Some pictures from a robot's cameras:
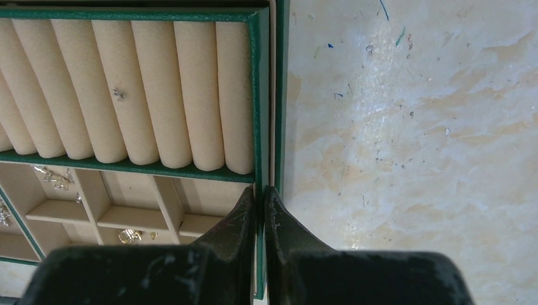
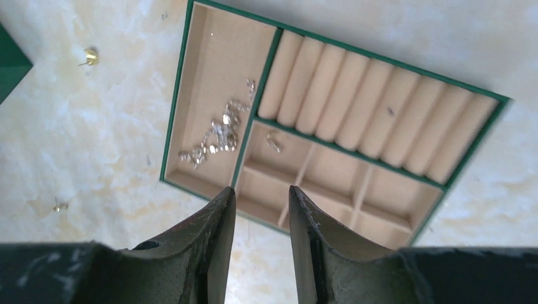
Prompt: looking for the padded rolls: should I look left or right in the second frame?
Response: right

